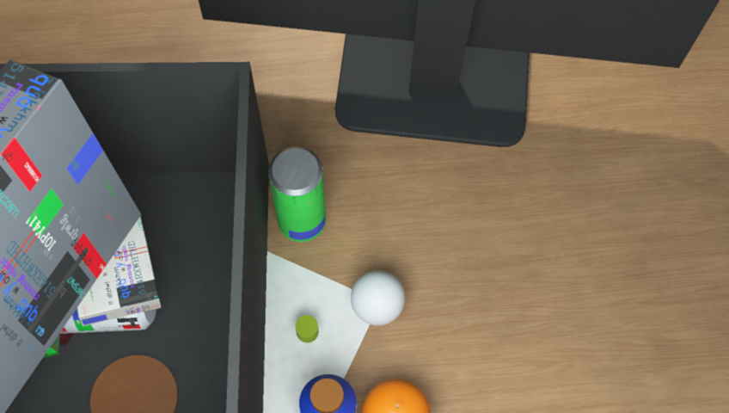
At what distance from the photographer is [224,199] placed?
1048mm

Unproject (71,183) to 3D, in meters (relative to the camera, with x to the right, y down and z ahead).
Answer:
(-0.242, -0.019, 0.782)

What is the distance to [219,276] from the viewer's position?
1.01m

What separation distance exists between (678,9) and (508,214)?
0.28m

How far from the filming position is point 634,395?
0.97 meters

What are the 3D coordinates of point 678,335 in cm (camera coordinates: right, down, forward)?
(33.1, 13.5, 99.7)

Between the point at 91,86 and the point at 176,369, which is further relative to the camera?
the point at 176,369

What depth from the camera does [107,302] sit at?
87.0 cm

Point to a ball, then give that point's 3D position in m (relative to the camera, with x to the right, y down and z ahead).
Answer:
[377,298], at (0.013, 0.092, 0.950)

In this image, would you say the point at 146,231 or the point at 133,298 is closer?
the point at 133,298

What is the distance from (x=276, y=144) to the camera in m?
1.08

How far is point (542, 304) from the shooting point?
1.01 meters

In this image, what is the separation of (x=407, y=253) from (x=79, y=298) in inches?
13.83

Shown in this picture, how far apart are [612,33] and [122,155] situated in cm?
53.6

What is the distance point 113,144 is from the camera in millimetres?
995

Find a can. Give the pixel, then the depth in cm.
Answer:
[298, 193], 91.2 cm

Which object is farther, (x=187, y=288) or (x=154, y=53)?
(x=154, y=53)

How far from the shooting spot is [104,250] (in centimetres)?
86.6

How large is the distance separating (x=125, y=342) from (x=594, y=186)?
538 mm
